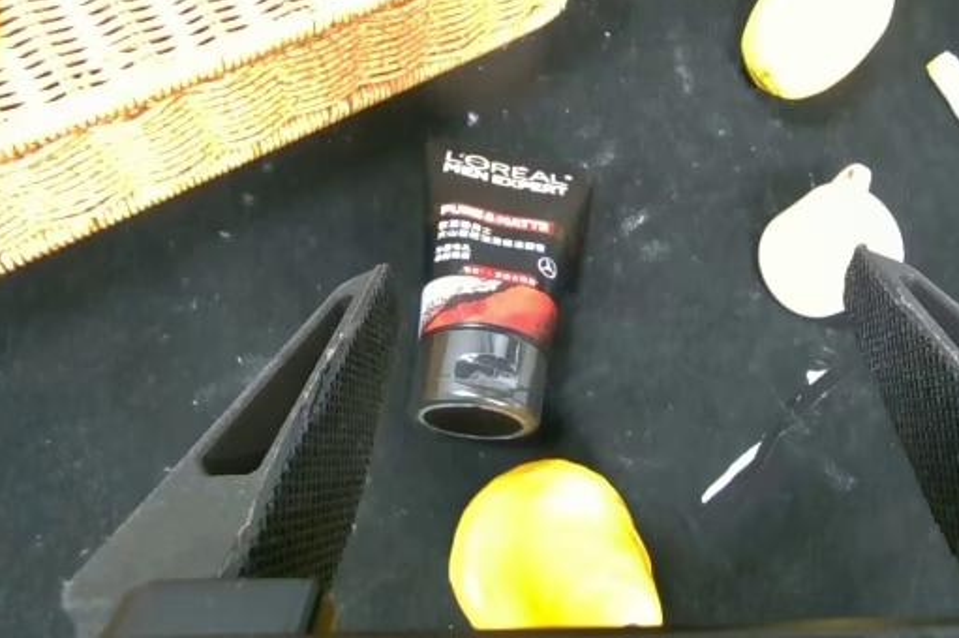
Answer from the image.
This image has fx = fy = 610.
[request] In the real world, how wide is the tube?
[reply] 0.051 m
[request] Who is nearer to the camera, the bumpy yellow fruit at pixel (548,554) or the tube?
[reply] the bumpy yellow fruit
